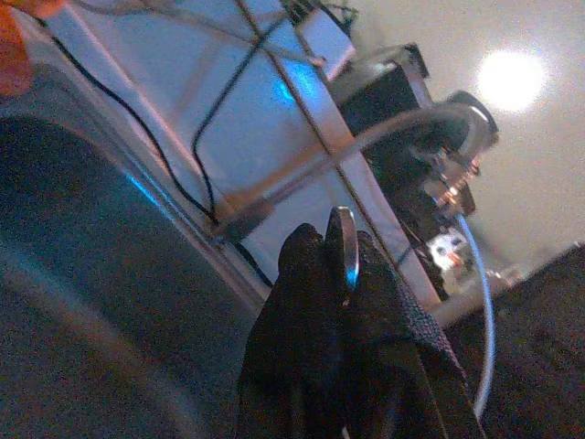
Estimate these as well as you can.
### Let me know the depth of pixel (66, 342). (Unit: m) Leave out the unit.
0.403

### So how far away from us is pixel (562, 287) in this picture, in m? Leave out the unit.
0.487

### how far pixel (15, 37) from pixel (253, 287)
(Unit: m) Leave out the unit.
0.378

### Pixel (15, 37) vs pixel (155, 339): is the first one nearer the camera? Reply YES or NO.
YES

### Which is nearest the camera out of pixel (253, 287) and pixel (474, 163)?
pixel (474, 163)

